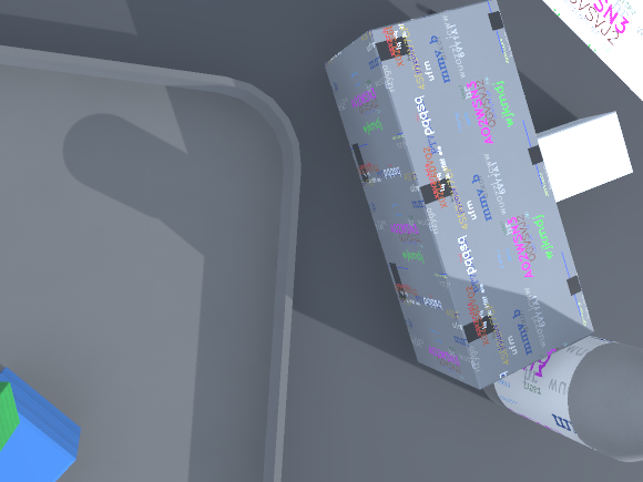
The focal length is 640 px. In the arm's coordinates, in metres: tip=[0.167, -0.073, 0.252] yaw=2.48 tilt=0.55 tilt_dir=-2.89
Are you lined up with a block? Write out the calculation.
Block: pixel (31, 447)
Going straight down, the gripper lands at: (187, 280)
Error right in the image ≈ -0.061 m
Error up in the image ≈ -0.055 m
Image right, in the arm's axes = (cos(yaw), sin(yaw)) = (cos(2.48), sin(2.48)) = (-0.789, 0.614)
Image up, in the arm's axes = (-sin(yaw), cos(yaw)) = (-0.614, -0.789)
Move = error right · image right + error up · image up = -0.061 · (-0.789, 0.614) + (-0.055) · (-0.614, -0.789) = (0.082, 0.006) m
Target = tip + move = (0.167, -0.073) + (0.082, 0.006) = (0.249, -0.067) m
Length of the move = √(0.082² + 0.006²) = 0.082 m
Lined up (within 0.02 m)? 0.082 ≥ 0.02, so no
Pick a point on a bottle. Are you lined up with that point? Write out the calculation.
Bottle: pixel (605, 400)
Going straight down, the gripper lands at: (187, 280)
Error right in the image ≈ 0.161 m
Error up in the image ≈ -0.049 m
Image right, in the arm's axes = (cos(yaw), sin(yaw)) = (cos(2.48), sin(2.48)) = (-0.789, 0.614)
Image up, in the arm's axes = (-sin(yaw), cos(yaw)) = (-0.614, -0.789)
Move = error right · image right + error up · image up = 0.161 · (-0.789, 0.614) + (-0.049) · (-0.614, -0.789) = (-0.097, 0.138) m
Target = tip + move = (0.167, -0.073) + (-0.097, 0.138) = (0.070, 0.065) m
Length of the move = √((-0.097)² + 0.138²) = 0.169 m
Lined up (within 0.02 m)? 0.169 ≥ 0.02, so no
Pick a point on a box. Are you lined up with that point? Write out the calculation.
Box: pixel (459, 193)
Going straight down, the gripper lands at: (187, 280)
Error right in the image ≈ 0.112 m
Error up in the image ≈ 0.039 m
Image right, in the arm's axes = (cos(yaw), sin(yaw)) = (cos(2.48), sin(2.48)) = (-0.789, 0.614)
Image up, in the arm's axes = (-sin(yaw), cos(yaw)) = (-0.614, -0.789)
Move = error right · image right + error up · image up = 0.112 · (-0.789, 0.614) + 0.039 · (-0.614, -0.789) = (-0.112, 0.038) m
Target = tip + move = (0.167, -0.073) + (-0.112, 0.038) = (0.055, -0.035) m
Length of the move = √((-0.112)² + 0.038²) = 0.118 m
Lined up (within 0.02 m)? 0.118 ≥ 0.02, so no
